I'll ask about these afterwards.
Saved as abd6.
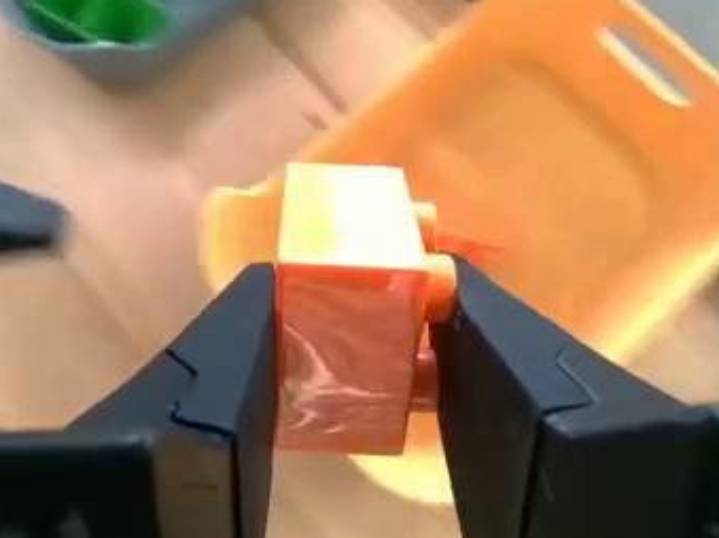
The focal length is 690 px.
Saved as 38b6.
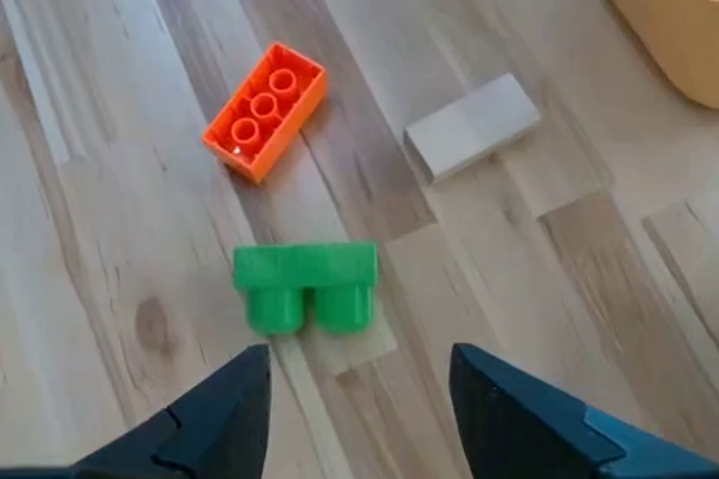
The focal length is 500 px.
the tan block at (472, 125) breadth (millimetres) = 32
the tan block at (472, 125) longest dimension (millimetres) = 62
